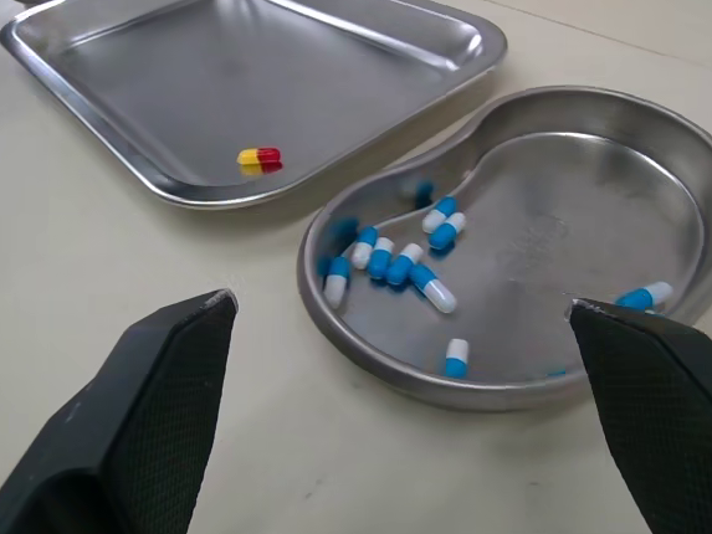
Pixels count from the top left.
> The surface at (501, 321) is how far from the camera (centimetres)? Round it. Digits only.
17
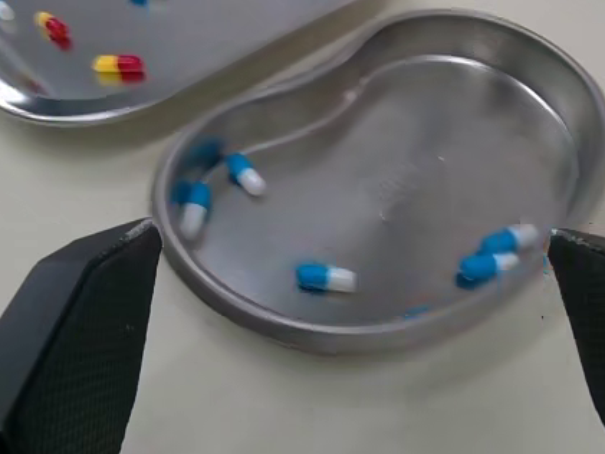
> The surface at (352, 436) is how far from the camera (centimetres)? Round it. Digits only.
15
